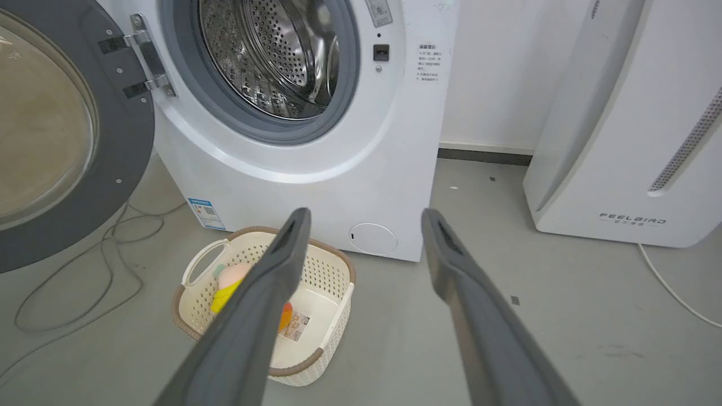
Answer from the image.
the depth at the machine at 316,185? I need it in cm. Approx. 56.8 centimetres
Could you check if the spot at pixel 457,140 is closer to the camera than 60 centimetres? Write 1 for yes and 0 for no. 0
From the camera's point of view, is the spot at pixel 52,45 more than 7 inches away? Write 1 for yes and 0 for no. 1
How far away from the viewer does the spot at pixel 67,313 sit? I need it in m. Approx. 0.638 metres
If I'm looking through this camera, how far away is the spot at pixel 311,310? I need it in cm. Approx. 60.6 centimetres
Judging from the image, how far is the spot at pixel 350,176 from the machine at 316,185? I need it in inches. Approx. 3.2 inches
